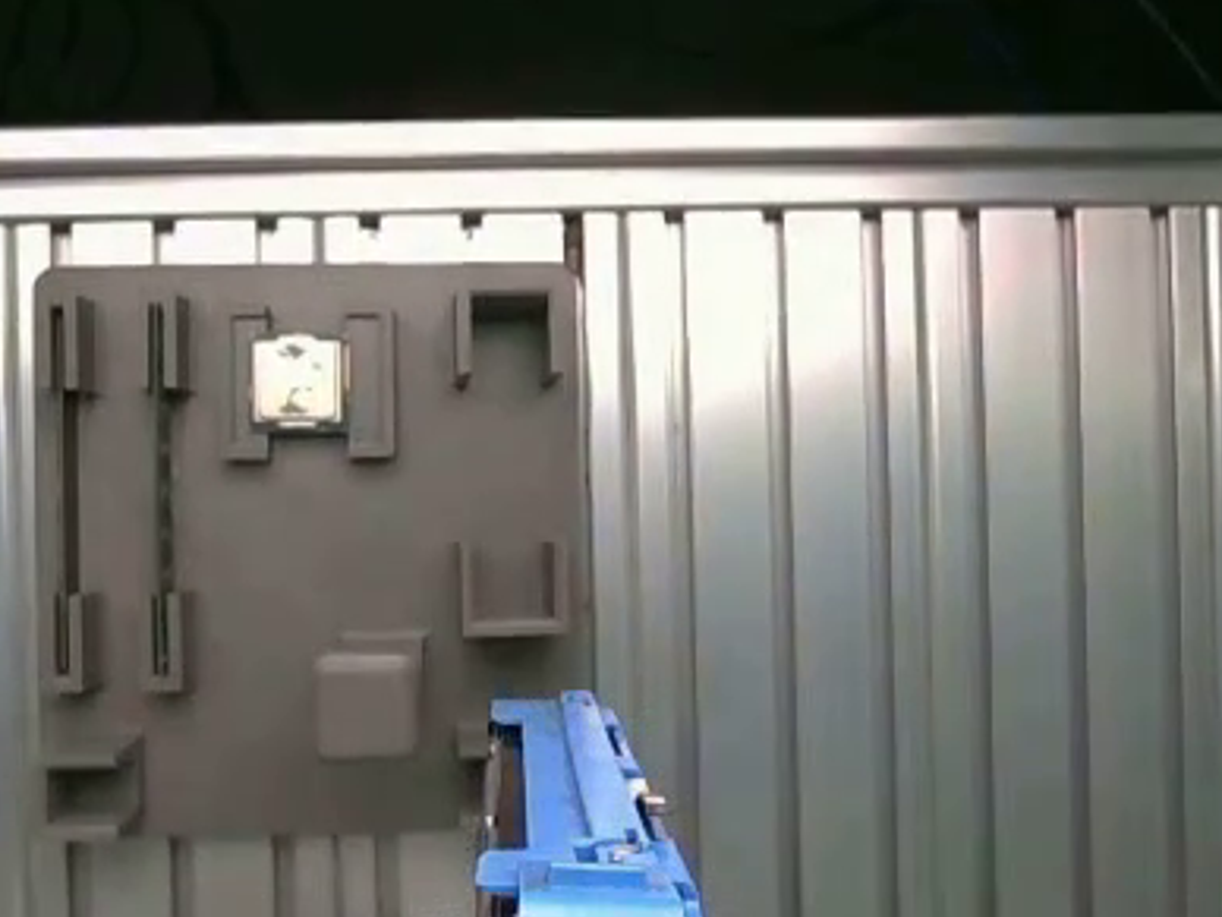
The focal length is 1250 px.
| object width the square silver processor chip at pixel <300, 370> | 3 centimeters |
